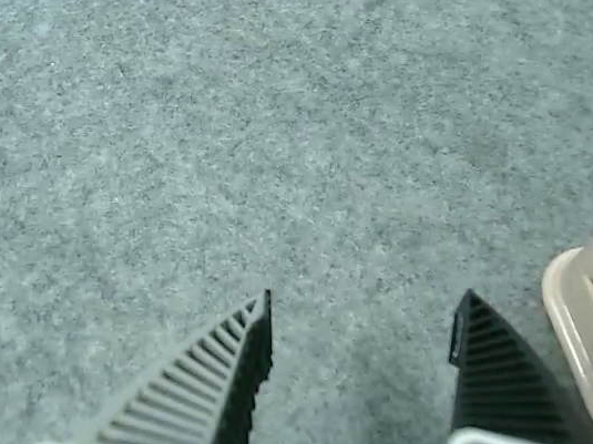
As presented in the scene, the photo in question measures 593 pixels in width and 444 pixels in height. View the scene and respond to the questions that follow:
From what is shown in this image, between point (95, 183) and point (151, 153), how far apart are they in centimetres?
2.2

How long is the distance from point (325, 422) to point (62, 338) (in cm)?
8.5

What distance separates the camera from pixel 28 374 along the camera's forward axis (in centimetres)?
15.4

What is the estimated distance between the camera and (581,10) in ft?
0.66

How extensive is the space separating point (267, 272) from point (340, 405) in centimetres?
4.7

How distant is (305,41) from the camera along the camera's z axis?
0.650 feet

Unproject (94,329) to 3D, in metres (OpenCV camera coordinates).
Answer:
(-0.063, 0.034, 0.160)

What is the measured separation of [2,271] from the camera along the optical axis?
0.17m

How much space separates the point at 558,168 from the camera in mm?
176

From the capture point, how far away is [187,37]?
0.654 feet

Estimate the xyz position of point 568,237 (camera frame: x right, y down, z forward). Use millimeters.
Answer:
(91, 5, 168)

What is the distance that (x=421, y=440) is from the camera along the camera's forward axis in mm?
150

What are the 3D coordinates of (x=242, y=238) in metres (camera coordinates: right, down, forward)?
(-0.018, 0.006, 0.171)

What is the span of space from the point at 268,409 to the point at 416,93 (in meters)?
0.12

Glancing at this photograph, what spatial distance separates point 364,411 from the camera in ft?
0.50

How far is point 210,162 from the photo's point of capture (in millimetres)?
181

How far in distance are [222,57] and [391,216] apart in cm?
9.1

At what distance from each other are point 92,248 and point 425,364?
0.11 meters
